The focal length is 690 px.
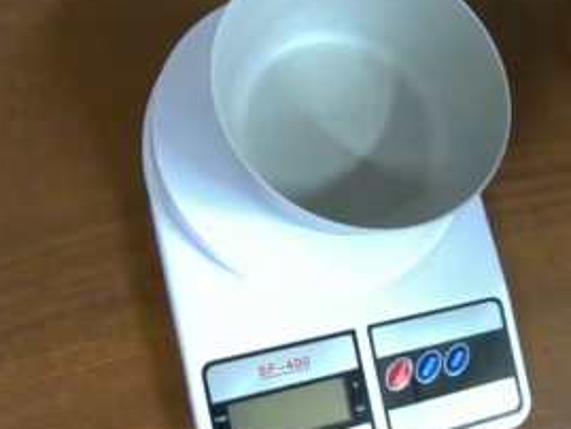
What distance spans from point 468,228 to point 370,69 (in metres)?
0.09

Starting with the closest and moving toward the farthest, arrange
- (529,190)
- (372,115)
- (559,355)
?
(372,115) < (559,355) < (529,190)

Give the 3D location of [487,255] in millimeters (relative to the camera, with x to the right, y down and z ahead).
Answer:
(97, 20, 323)

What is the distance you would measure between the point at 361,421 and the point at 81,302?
13.2 cm

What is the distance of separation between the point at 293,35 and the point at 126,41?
0.295 feet

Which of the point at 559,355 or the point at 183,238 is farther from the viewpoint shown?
the point at 559,355

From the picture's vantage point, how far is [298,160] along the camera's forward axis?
30.1 centimetres

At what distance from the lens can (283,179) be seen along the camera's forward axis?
0.30m

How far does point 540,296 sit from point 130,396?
206mm

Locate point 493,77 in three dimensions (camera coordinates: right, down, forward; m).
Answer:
(0.087, -0.057, 0.282)

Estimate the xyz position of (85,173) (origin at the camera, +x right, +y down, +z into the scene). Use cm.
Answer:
(-8.9, -1.8, 33.0)

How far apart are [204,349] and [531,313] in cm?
16.8

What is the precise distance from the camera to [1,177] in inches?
12.75

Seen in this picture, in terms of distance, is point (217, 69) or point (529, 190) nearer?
point (217, 69)

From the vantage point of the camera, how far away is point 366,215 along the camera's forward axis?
0.29 meters

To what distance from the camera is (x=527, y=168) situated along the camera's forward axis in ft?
1.21

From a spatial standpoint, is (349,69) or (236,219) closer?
(236,219)

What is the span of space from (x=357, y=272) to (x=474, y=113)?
0.09m

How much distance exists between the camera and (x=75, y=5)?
0.35 metres

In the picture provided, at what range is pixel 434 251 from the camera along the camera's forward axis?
0.32 metres

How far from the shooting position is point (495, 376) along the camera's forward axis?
0.31 meters

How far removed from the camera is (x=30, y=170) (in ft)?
1.07

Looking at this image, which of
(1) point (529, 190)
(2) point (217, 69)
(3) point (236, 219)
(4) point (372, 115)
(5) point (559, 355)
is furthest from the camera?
(1) point (529, 190)
